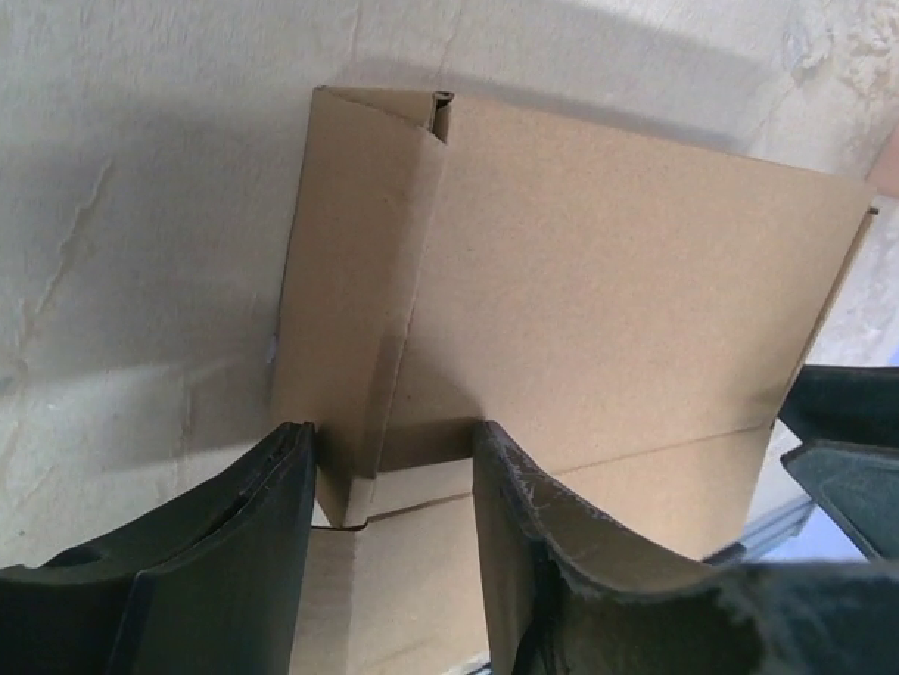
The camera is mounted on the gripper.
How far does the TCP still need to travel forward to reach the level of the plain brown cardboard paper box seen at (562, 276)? 0.022 meters
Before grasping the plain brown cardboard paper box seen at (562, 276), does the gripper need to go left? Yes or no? no
